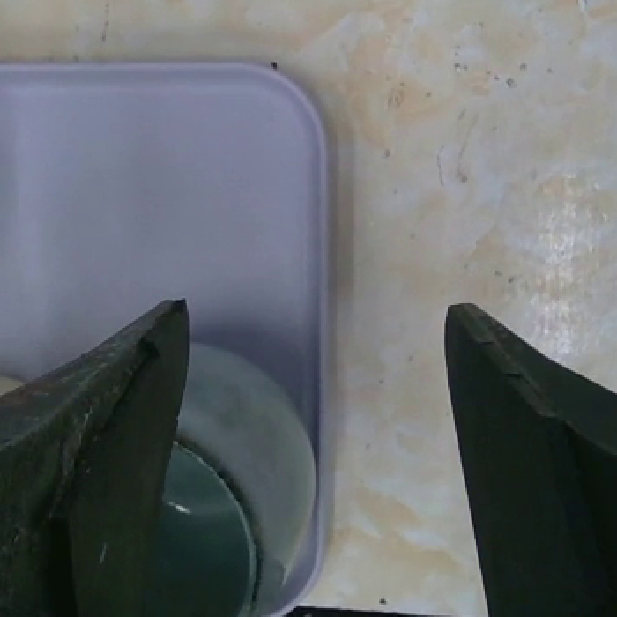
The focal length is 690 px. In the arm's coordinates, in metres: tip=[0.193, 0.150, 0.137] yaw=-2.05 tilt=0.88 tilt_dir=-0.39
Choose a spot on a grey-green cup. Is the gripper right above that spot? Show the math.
Grey-green cup: pixel (256, 443)
Spot straight below the gripper: (356, 281)
Error right in the picture ≈ -0.025 m
Error up in the picture ≈ -0.045 m
Picture right, in the arm's axes = (cos(yaw), sin(yaw)) = (cos(-2.05), sin(-2.05)) = (-0.461, -0.887)
Picture up, in the arm's axes = (-sin(yaw), cos(yaw)) = (0.887, -0.461)
Move = error right × picture right + error up × picture up = -0.025 × (-0.461, -0.887) + (-0.045) × (0.887, -0.461) = (-0.028, 0.043) m
New position = tip + move = (0.193, 0.150) + (-0.028, 0.043) = (0.165, 0.193) m
Distance to move = √((-0.028)² + 0.043²) = 0.051 m
Lined up (within 0.02 m)? 0.051 ≥ 0.02, so no
